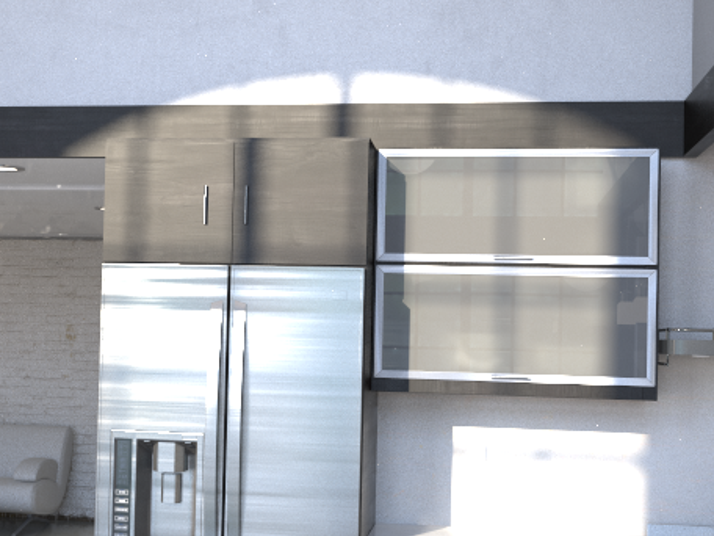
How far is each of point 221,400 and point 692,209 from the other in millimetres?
1801

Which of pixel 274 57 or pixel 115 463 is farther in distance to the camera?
pixel 274 57

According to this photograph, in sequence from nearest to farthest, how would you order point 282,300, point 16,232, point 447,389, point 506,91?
point 282,300 → point 447,389 → point 506,91 → point 16,232

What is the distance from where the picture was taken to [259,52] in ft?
16.9

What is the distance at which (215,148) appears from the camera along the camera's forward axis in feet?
14.8

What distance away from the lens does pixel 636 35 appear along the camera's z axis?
502 centimetres

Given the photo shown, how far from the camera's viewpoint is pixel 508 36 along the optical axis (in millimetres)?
5058

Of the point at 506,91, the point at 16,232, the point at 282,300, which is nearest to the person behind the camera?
the point at 282,300

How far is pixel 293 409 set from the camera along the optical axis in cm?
437

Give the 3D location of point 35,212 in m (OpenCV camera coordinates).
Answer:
(-2.02, -0.35, 8.59)

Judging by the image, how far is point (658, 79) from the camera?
16.4 ft

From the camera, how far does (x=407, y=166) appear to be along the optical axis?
15.5 ft

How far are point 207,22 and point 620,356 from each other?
1.92 meters

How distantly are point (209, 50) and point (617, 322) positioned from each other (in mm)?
1778

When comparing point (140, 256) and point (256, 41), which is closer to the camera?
point (140, 256)

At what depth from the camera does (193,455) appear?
4505 millimetres

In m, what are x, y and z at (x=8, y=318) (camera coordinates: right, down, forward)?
(-2.87, 0.42, 11.22)

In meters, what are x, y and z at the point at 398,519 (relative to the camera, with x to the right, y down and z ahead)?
(0.15, 0.90, 5.02)

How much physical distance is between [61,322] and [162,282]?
6990mm

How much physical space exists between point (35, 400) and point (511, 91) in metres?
7.10

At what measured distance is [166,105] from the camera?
5131 millimetres

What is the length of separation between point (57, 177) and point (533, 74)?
2614mm

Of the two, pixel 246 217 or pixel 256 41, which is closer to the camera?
pixel 246 217
